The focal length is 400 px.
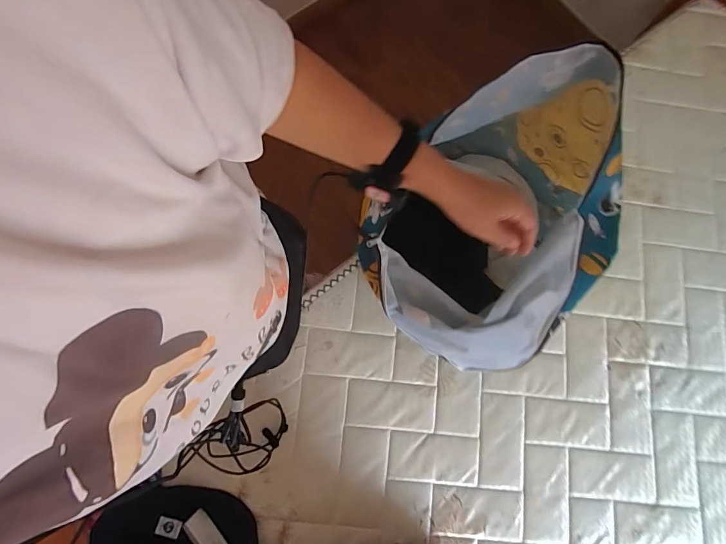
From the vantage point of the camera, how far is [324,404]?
0.898 m

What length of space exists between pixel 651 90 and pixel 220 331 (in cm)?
132.2

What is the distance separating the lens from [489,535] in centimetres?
86.8

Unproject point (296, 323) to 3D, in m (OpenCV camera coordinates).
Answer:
(-0.107, 0.083, 0.636)

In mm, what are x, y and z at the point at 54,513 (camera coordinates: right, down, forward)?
(-183, 144, 236)

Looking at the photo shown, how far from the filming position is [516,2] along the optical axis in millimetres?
1792

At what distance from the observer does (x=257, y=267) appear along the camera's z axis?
0.307 metres

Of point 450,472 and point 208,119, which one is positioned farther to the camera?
point 450,472

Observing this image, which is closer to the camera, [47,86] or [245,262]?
[47,86]

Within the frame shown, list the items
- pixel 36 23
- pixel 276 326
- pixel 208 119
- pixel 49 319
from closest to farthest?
pixel 36 23 → pixel 49 319 → pixel 208 119 → pixel 276 326

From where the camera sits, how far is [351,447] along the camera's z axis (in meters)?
0.894

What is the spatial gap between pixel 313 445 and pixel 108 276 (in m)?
0.805

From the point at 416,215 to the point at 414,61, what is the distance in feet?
3.211

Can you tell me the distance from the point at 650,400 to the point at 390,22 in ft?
4.970

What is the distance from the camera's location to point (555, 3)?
1.725m

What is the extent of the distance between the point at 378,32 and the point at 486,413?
4.682 ft

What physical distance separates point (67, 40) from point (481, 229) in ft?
1.281

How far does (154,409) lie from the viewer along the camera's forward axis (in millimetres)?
308

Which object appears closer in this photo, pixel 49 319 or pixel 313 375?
pixel 49 319

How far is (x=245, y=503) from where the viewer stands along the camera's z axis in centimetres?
85.4

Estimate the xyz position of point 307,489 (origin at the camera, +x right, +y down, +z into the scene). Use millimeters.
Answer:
(-123, 480, 876)

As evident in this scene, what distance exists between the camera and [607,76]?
699 millimetres

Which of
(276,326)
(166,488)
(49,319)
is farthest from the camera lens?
(166,488)
